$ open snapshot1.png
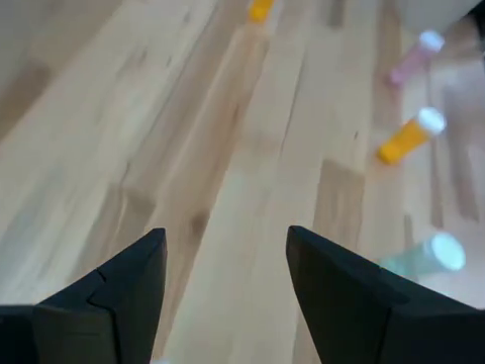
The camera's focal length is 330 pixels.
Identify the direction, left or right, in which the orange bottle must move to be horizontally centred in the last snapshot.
left
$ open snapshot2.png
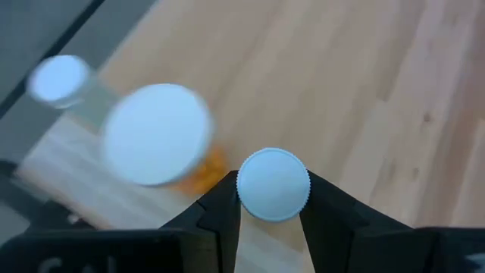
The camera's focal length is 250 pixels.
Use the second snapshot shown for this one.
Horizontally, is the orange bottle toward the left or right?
left
